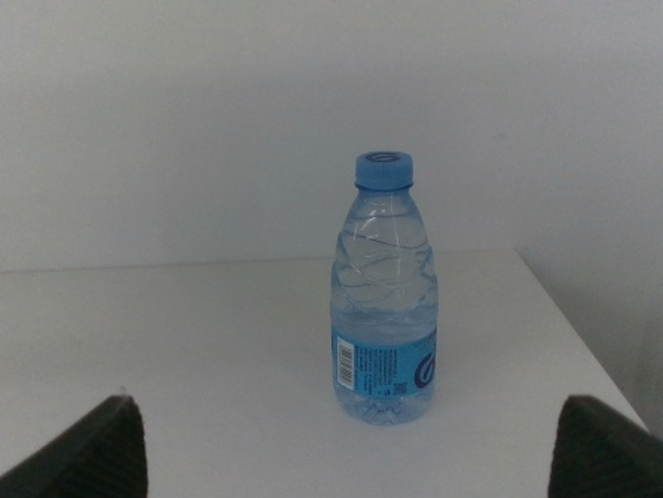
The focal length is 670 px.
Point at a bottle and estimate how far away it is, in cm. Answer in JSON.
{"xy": [384, 287], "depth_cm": 39.0}
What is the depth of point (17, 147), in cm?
60.1
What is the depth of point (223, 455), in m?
0.41
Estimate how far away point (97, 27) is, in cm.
55.7
